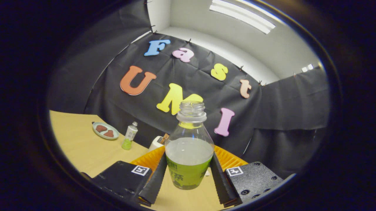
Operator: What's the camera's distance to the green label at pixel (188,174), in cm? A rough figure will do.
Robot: Looks like 9 cm.
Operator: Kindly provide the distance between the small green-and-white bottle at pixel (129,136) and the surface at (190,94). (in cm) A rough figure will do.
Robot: approx 62 cm
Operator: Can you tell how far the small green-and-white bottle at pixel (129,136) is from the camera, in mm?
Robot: About 443 mm from the camera.
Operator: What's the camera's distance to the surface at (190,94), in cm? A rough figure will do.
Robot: About 83 cm.
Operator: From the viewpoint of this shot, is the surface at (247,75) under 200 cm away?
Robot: Yes
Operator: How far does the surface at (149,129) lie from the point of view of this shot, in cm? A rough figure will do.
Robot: Somewhere near 68 cm.
